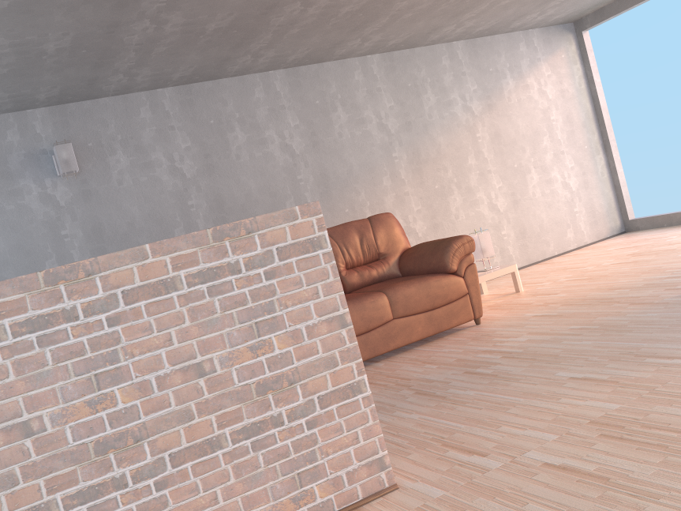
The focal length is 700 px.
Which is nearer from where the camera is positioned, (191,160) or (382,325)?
(382,325)

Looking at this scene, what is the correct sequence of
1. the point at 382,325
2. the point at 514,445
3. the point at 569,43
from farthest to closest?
the point at 569,43, the point at 382,325, the point at 514,445

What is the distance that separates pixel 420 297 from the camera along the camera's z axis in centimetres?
481

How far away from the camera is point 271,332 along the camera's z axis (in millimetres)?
2321

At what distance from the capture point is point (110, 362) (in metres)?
2.09

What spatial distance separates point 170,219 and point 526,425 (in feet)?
12.8

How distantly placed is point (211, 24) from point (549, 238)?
4526 mm

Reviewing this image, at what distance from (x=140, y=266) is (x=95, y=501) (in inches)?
27.8

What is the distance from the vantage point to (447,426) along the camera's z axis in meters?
3.00

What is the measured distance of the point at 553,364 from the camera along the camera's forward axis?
353 centimetres

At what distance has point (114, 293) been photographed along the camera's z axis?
2.11 metres

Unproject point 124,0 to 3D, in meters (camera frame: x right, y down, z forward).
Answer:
(-1.20, -1.41, 3.87)

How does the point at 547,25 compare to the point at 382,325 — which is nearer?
the point at 382,325

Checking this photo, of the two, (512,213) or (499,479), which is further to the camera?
(512,213)

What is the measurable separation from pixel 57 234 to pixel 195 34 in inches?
76.9

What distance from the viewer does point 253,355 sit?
2.29m

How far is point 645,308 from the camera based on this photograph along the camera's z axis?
4193mm

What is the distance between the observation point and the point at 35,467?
6.48 ft

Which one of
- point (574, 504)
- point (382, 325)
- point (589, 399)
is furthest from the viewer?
point (382, 325)

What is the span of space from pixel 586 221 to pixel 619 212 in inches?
20.3

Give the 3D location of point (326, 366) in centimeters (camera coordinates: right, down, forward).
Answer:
(-5, 38, 240)

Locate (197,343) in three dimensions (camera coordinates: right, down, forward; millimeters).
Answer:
(-454, 281, 2207)

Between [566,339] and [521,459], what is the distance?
1662 mm
